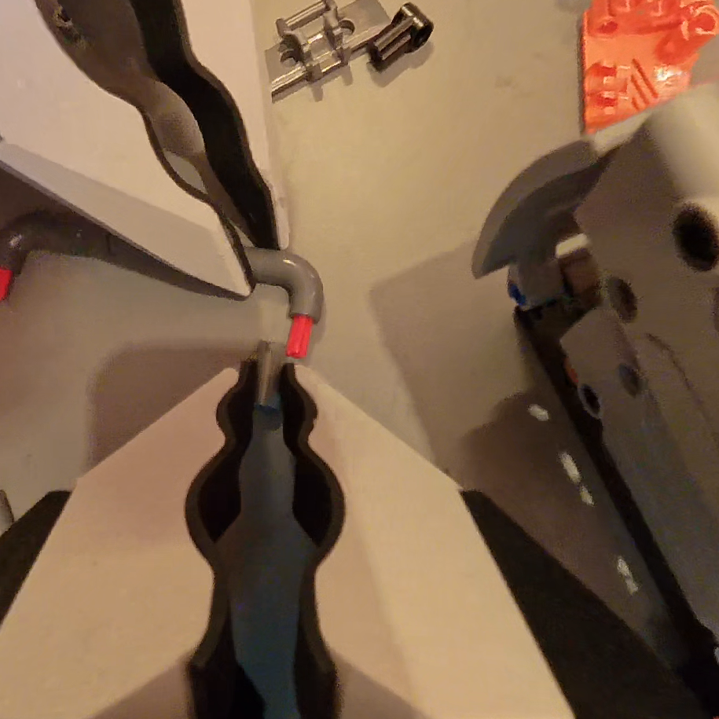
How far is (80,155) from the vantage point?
112mm

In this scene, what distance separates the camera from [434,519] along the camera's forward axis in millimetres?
90

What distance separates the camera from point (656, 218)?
0.070m

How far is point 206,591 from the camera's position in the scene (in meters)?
0.073

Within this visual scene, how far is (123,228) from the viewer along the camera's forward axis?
0.411 feet

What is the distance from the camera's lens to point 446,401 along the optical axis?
155 mm

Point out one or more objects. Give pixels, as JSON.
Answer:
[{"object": "small grey pin", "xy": [263, 369]}]

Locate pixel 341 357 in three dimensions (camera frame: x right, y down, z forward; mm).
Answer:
(-7, 1, 157)

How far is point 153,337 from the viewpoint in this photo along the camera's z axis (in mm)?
157

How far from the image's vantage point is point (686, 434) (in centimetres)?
7.8
